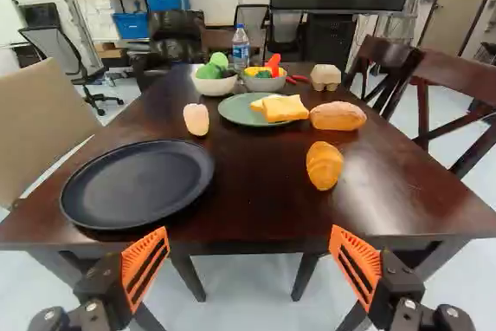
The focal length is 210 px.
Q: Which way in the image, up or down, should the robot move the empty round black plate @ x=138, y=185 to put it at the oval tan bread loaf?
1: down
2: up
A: 2
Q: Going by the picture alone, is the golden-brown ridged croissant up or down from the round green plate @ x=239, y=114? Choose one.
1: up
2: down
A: 2
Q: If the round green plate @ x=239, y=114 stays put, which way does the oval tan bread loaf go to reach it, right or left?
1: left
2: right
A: 1
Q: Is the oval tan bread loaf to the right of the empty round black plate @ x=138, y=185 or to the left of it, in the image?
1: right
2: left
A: 1
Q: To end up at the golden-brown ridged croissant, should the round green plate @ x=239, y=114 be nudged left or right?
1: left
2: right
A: 2
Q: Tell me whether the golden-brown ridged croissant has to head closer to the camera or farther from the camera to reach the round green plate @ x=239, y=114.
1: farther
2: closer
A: 1
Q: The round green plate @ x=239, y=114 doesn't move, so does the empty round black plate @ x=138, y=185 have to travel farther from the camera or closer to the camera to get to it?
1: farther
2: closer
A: 1
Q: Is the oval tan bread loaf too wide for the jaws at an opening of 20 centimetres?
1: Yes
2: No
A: 2
